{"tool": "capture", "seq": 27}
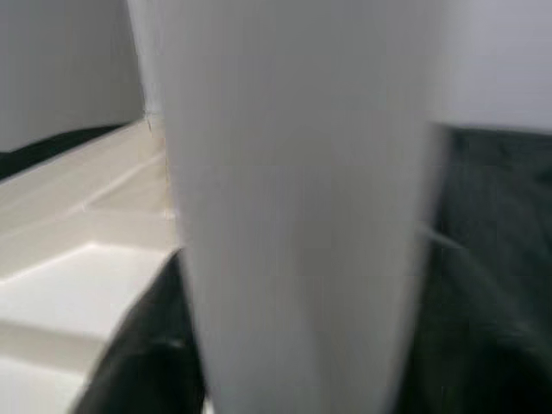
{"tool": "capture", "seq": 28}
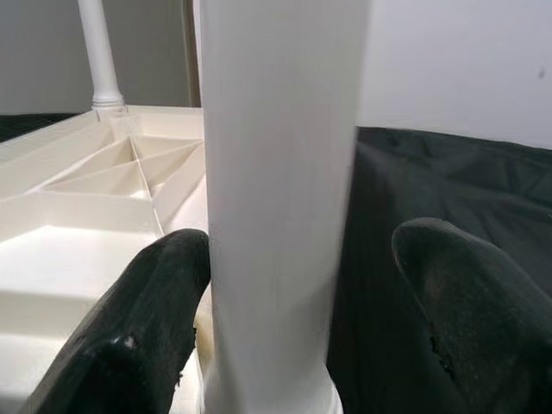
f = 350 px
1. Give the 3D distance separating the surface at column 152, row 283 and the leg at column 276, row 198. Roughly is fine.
Around 3 centimeters.
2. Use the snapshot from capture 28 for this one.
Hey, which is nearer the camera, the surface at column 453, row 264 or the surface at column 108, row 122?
The surface at column 453, row 264.
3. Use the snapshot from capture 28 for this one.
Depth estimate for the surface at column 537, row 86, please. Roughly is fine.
Around 47 centimeters.
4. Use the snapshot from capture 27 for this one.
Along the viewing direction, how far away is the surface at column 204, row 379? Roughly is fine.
Around 6 centimeters.
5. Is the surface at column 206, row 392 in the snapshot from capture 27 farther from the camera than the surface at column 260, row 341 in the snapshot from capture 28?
No.
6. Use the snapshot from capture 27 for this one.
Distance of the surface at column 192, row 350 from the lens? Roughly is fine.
Around 6 centimeters.
